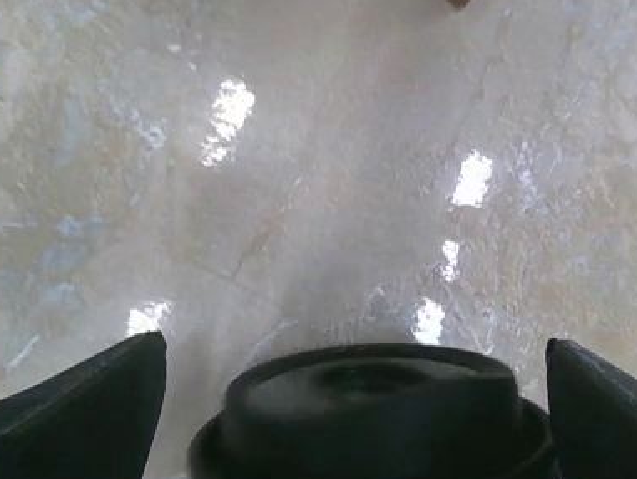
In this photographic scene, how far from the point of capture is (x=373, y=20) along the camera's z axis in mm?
222

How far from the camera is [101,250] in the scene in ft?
0.67

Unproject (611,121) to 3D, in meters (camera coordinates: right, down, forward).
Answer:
(0.107, -0.043, 0.227)

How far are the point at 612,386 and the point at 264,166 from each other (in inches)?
5.31

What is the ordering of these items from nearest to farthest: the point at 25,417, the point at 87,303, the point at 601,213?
1. the point at 25,417
2. the point at 87,303
3. the point at 601,213

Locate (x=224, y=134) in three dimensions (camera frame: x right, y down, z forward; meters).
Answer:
(-0.029, -0.033, 0.212)

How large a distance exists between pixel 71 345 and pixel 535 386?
0.483 ft

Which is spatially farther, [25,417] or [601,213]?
[601,213]

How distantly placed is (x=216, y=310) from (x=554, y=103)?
0.14 metres

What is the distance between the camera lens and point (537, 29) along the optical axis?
228 millimetres

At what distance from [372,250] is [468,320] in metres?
0.04

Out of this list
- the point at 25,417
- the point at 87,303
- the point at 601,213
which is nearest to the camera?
the point at 25,417

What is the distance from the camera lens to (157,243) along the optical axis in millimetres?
206

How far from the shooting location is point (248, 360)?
8.05 inches

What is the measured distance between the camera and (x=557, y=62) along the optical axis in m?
0.23

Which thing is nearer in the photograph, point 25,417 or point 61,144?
point 25,417

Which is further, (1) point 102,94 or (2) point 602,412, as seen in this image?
(1) point 102,94

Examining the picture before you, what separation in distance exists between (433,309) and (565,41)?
0.360 ft

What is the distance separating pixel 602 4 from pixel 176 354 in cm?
19.5

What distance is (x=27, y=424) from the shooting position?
0.315 feet

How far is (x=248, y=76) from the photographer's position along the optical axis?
21.5cm

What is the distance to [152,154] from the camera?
20.9 centimetres

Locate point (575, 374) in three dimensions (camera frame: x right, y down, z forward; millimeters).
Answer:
(50, 26, 121)
